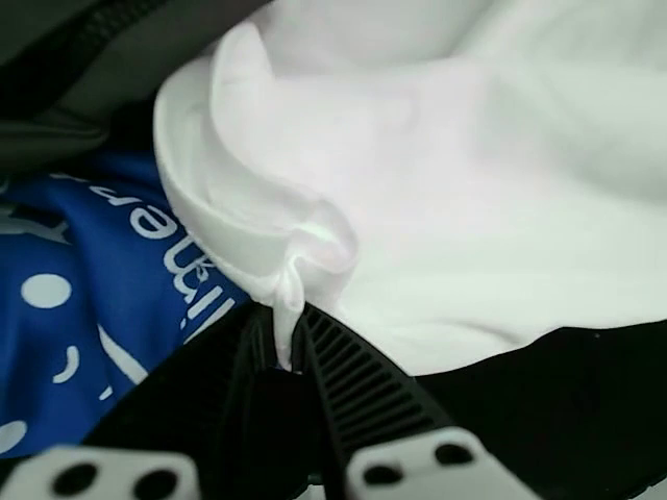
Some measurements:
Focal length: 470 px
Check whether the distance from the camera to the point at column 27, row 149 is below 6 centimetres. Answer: no
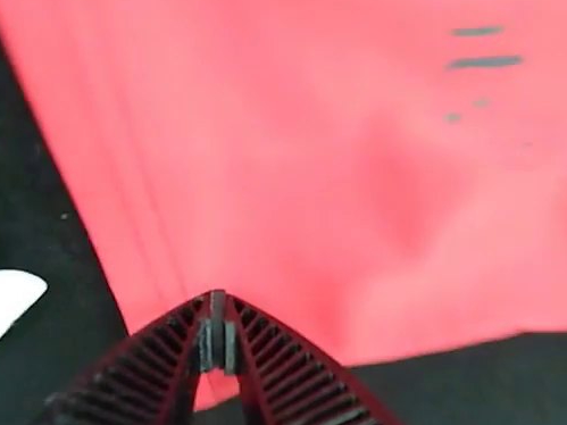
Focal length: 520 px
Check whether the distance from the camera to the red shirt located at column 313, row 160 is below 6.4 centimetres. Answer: no
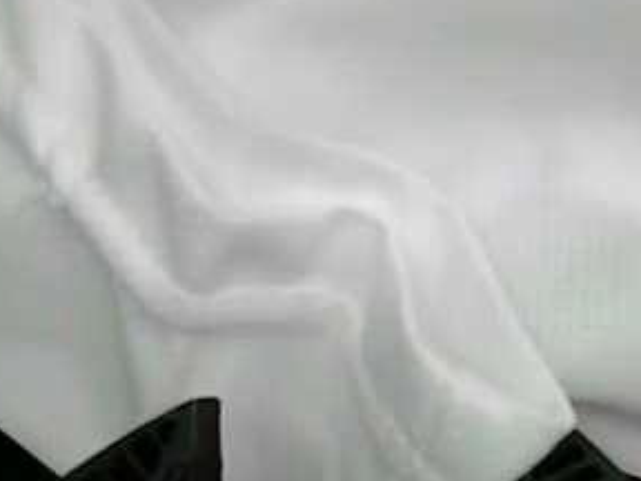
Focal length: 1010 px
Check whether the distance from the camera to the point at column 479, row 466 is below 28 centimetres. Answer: yes
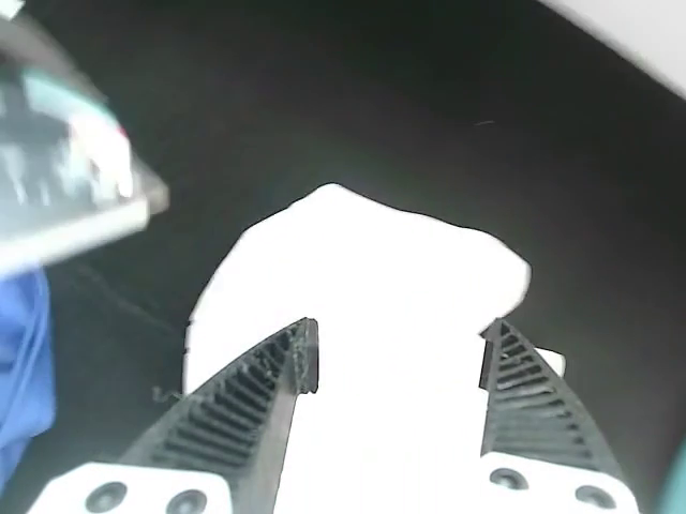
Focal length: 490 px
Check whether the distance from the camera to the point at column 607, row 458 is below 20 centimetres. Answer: yes
